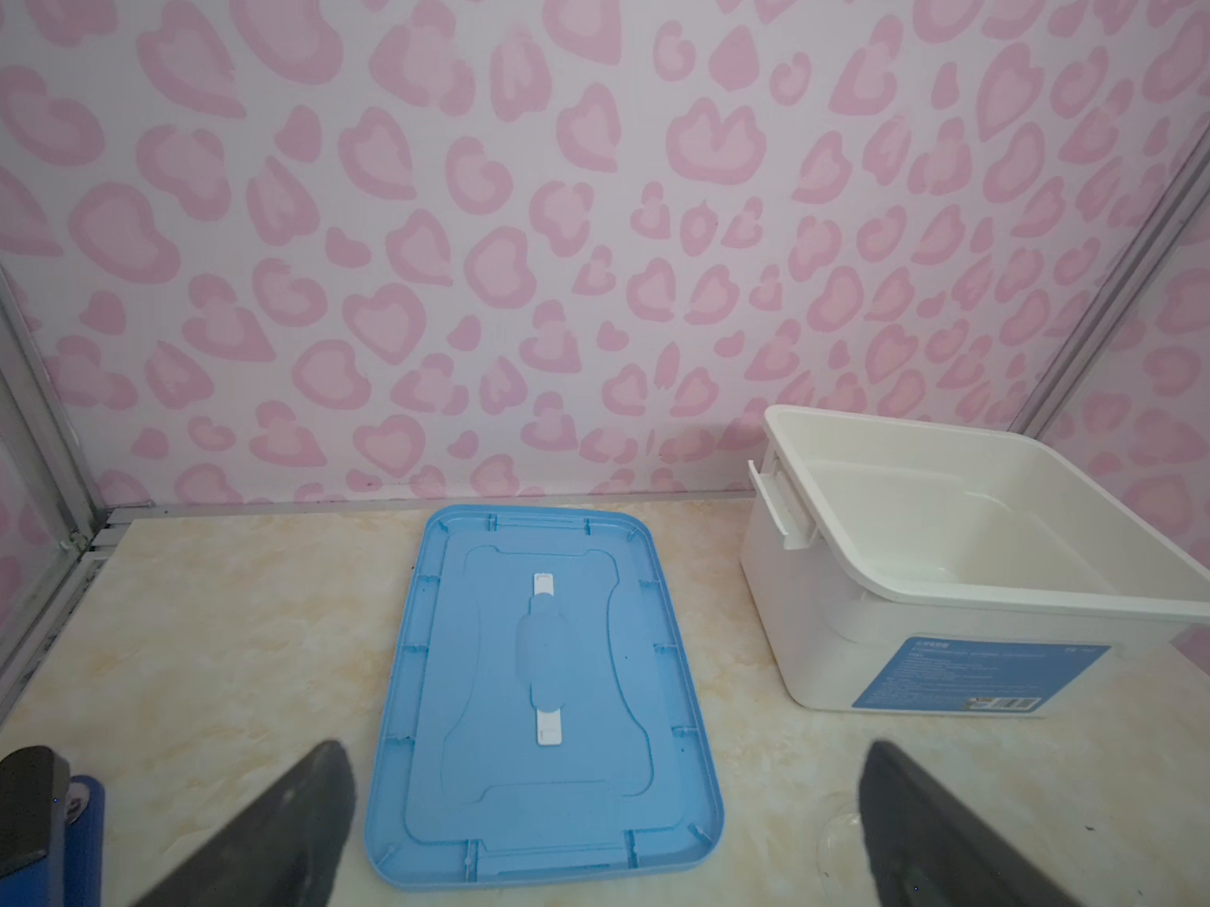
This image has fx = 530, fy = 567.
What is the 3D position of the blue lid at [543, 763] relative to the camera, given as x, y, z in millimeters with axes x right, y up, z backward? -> (-41, -205, -392)
